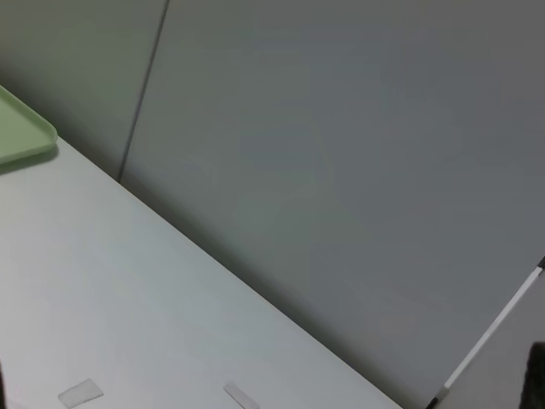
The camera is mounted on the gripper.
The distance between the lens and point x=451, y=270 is twenty-one inches.
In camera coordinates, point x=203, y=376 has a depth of twenty inches.
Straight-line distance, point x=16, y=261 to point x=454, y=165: fourteen inches.
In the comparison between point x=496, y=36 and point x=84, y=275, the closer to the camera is point x=496, y=36.
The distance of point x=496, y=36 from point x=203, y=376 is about thirteen inches.
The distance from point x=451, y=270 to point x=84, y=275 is twelve inches.
